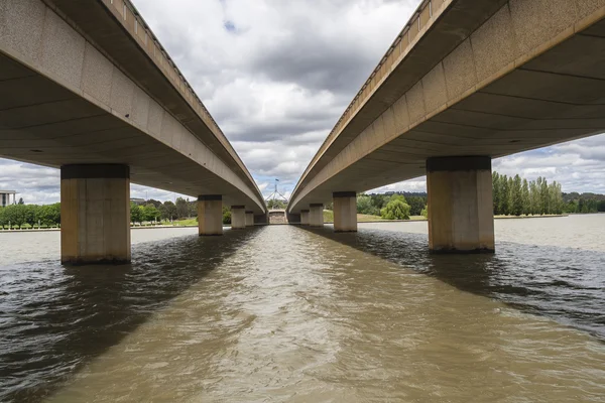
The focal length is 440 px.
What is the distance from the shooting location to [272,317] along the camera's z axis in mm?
9328

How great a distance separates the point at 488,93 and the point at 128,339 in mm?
9736

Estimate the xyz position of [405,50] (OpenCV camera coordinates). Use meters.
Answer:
(2.89, -4.21, 12.28)

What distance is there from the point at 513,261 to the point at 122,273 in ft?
53.2

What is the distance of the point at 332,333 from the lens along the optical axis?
26.1 feet

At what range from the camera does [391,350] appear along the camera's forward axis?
22.8ft

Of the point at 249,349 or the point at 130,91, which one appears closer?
the point at 249,349

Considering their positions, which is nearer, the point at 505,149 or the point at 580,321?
the point at 580,321

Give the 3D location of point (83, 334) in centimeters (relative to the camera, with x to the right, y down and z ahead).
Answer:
(-417, 254, 836)

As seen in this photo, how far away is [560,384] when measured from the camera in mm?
5426

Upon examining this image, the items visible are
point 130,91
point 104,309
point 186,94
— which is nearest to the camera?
point 104,309

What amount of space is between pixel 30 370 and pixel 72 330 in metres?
2.29

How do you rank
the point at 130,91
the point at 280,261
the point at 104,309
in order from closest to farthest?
the point at 104,309 → the point at 130,91 → the point at 280,261

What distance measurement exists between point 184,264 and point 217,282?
676 centimetres

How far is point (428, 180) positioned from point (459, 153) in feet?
7.20

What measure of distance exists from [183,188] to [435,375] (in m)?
41.7

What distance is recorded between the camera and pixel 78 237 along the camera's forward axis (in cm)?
2067

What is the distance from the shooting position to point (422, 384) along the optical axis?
18.2ft

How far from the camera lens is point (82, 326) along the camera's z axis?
9008 millimetres

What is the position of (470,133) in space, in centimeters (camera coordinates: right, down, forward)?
(618, -251, 1619)

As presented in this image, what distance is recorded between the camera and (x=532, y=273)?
49.6ft

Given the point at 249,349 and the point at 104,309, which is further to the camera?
the point at 104,309

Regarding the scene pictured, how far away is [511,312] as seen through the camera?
9.30 metres
